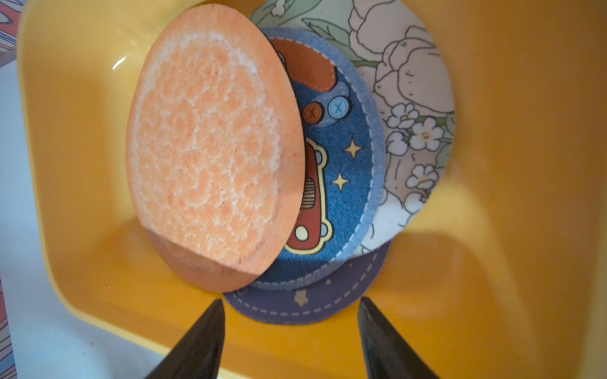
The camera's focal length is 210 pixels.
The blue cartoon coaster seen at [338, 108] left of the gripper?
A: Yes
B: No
B

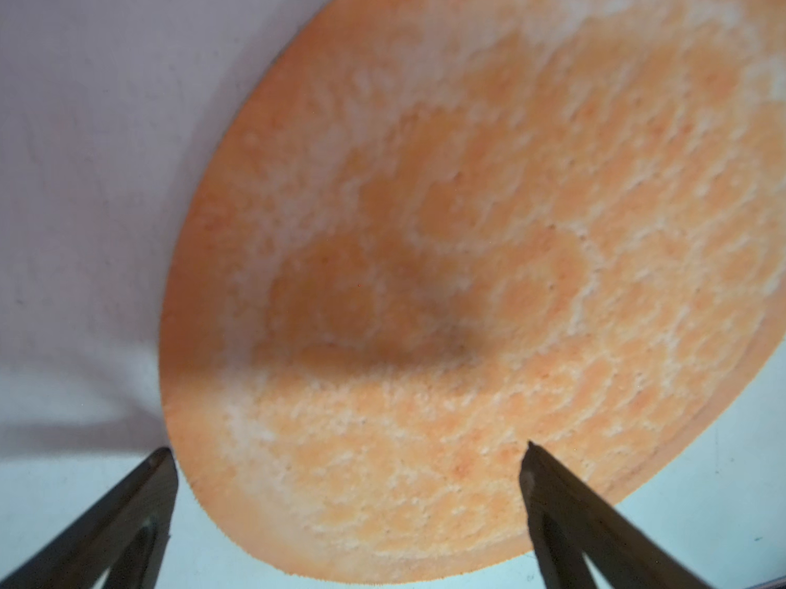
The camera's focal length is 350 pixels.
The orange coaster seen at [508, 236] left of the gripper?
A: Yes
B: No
B

